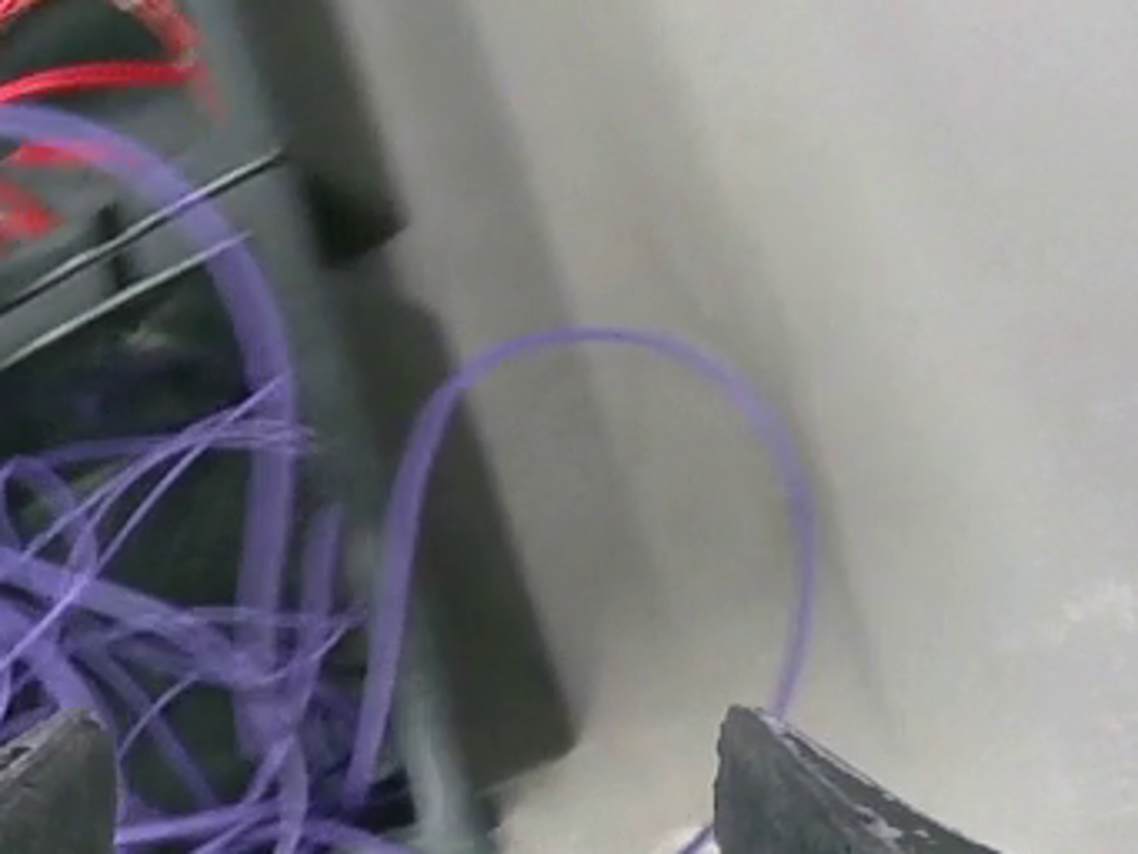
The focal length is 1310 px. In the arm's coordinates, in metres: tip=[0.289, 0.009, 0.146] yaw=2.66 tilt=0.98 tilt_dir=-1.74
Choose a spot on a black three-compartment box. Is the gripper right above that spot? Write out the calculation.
Black three-compartment box: pixel (41, 348)
Spot straight below the gripper: (690, 682)
Offset right in the picture ≈ -0.100 m
Offset up in the picture ≈ 0.060 m
Picture right, in the arm's axes = (cos(yaw), sin(yaw)) = (cos(2.66), sin(2.66)) = (-0.886, 0.463)
Picture up, in the arm's axes = (-sin(yaw), cos(yaw)) = (-0.463, -0.886)
Move = offset right × picture right + offset up × picture up = -0.100 × (-0.886, 0.463) + 0.060 × (-0.463, -0.886) = (0.061, -0.099) m
Goal = tip + move = (0.289, 0.009) + (0.061, -0.099) = (0.350, -0.090) m
Distance to move = √(0.061² + (-0.099)²) = 0.116 m
Lined up (within 0.02 m)? 0.116 ≥ 0.02, so no
